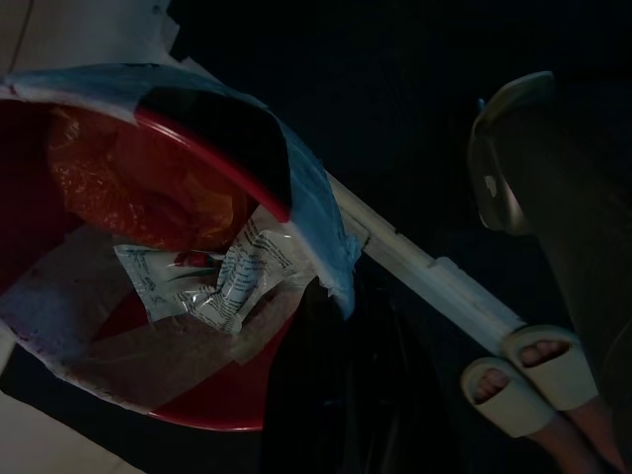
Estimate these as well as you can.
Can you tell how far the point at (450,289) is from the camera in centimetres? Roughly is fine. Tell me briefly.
Around 64 cm.
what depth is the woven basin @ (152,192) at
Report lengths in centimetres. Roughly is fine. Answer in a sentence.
This photo doesn't show any woven basin.
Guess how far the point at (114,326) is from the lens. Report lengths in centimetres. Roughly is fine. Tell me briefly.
Approximately 16 cm.
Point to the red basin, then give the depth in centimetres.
(99,179), 14 cm
